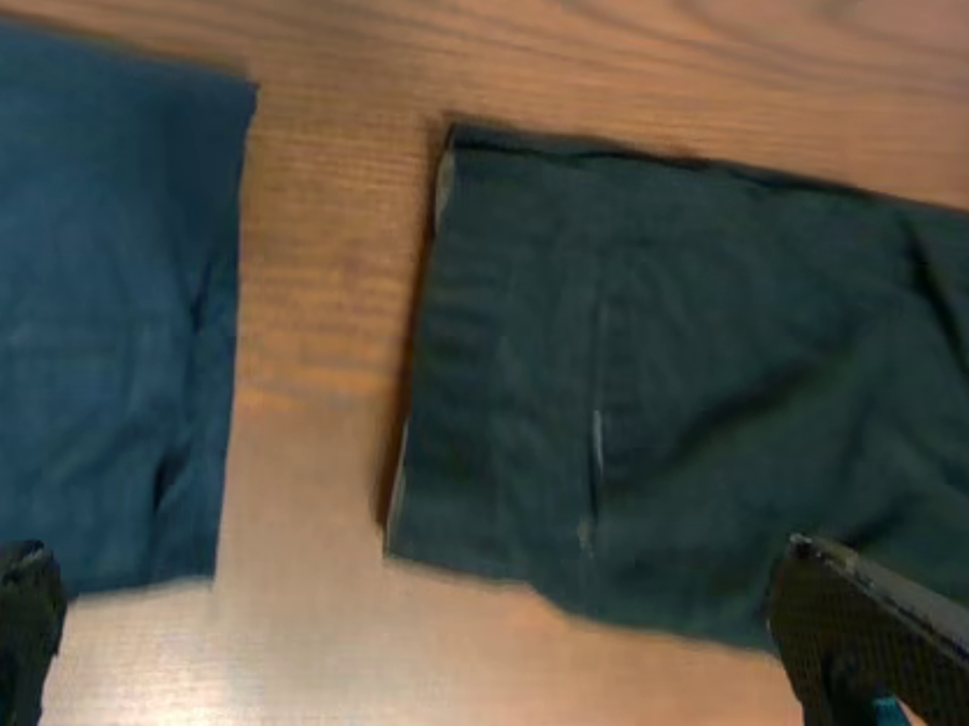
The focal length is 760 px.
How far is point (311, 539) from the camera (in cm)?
35.3
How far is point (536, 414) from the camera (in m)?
0.369
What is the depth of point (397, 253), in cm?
38.5
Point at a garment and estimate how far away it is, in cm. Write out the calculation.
Pixel: (745, 356)
Edge pixels: (763, 646), (834, 185)
Size in the image = √((834 − 763)² + (646 − 185)²) = 466 px
True size ≈ 25.1 cm
Distance = focal length × true size ÷ size in the image = 760 × 25.1 ÷ 466 = 40.9 cm
